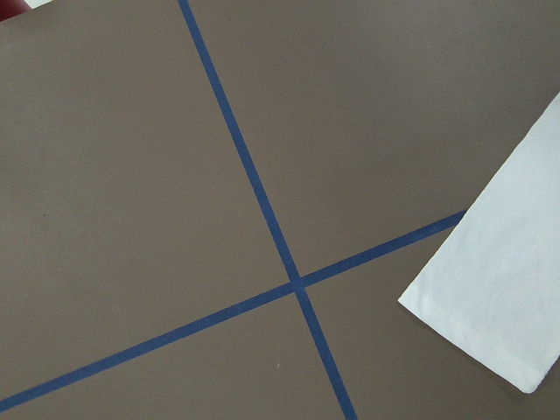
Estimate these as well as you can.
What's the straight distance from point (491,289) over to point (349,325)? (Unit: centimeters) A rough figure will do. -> My estimate is 13 cm.
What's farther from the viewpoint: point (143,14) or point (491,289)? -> Point (143,14) is the more distant one.
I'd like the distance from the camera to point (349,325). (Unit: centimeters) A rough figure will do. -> 36 cm or so.
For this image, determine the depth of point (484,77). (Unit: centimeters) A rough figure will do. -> Point (484,77) sits about 40 cm away.
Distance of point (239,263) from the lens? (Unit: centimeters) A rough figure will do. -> Roughly 38 cm from the viewpoint.
